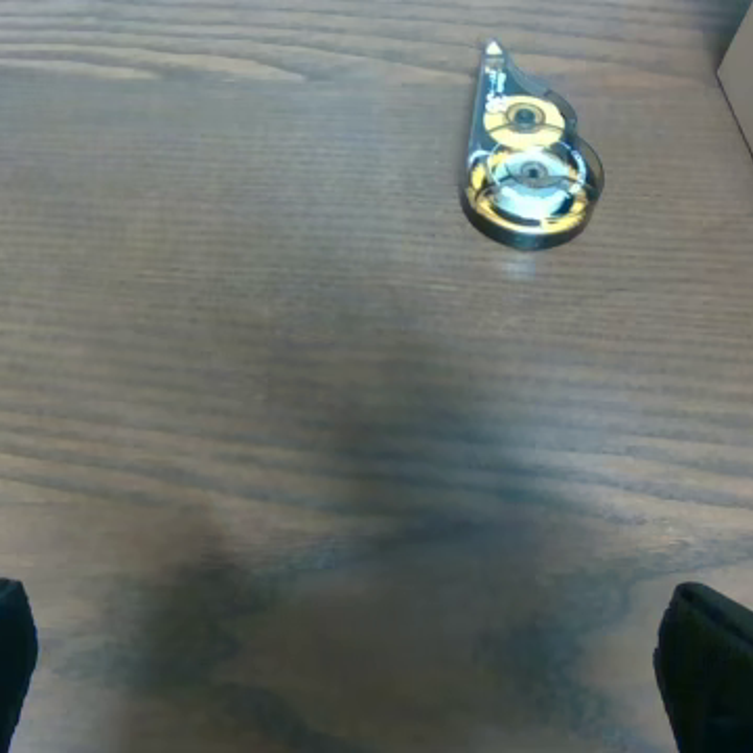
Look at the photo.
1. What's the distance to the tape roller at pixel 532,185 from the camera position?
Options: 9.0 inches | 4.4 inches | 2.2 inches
9.0 inches
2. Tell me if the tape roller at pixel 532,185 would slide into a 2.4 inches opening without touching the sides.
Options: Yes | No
Yes
